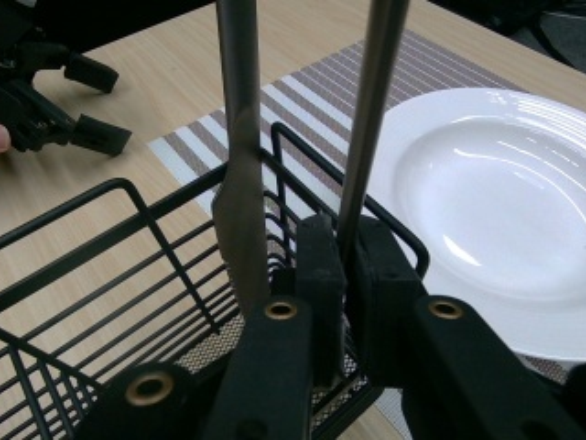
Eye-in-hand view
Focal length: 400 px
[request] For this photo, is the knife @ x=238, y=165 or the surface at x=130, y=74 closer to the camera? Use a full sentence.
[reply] Of the two, the knife @ x=238, y=165 and the surface at x=130, y=74, the one nearest the camera is the knife @ x=238, y=165.
